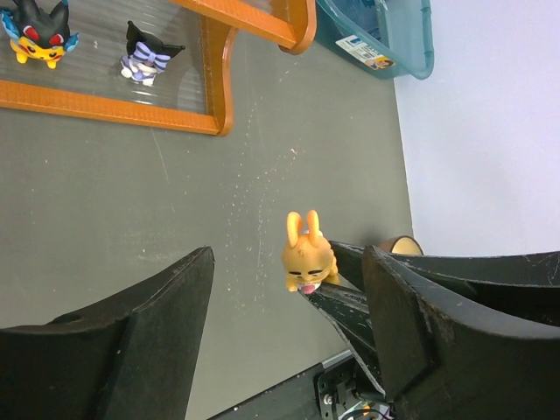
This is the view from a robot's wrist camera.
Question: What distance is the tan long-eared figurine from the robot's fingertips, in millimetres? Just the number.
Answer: 9

